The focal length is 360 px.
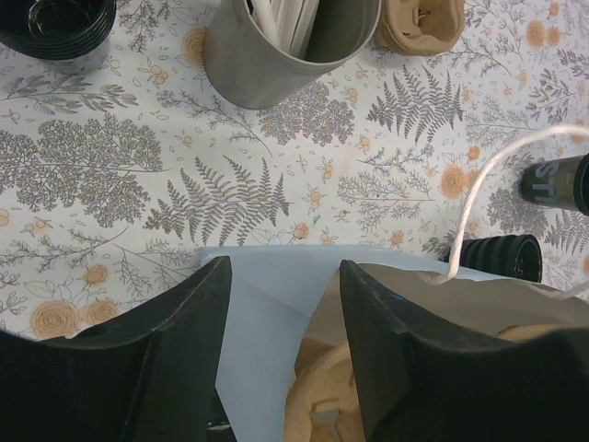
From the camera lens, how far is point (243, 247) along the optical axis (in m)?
0.398

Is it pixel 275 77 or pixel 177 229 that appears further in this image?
pixel 177 229

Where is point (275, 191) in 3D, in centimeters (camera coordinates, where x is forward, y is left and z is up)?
(41.0, 1.3, 3.7)

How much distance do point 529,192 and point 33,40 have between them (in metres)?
0.618

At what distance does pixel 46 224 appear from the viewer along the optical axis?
0.332 m

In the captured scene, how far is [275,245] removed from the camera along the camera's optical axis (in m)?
0.415

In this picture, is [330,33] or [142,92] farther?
[142,92]

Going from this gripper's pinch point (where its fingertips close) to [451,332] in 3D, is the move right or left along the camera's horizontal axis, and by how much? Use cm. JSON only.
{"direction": "right", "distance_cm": 3.5}

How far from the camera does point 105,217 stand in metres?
0.349

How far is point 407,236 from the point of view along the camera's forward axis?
484 mm

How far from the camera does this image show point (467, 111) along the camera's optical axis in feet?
1.643

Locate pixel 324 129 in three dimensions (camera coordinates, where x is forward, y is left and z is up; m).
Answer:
(0.424, -0.044, 0.111)

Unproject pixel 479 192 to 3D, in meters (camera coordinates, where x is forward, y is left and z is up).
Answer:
(0.525, -0.282, 0.046)

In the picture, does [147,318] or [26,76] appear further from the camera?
[26,76]

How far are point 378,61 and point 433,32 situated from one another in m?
0.069

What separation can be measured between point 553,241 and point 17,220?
2.442 ft

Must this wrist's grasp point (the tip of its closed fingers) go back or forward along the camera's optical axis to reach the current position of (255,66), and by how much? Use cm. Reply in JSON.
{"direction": "forward", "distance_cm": 12.4}

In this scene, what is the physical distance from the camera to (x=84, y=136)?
13.20 inches

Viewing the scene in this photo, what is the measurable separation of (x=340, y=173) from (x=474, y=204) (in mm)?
228

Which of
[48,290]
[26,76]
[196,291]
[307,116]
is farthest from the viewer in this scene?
[307,116]

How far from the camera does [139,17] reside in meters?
0.341

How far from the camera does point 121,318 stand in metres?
0.085

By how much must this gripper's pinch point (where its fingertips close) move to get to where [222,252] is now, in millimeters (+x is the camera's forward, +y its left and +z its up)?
(216, 64, -11)

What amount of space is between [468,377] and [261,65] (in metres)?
0.262

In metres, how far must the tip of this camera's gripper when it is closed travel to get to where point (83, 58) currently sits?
0.231

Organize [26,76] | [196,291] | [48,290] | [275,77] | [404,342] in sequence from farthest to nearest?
[48,290]
[26,76]
[275,77]
[196,291]
[404,342]

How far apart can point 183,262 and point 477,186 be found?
41.3 centimetres
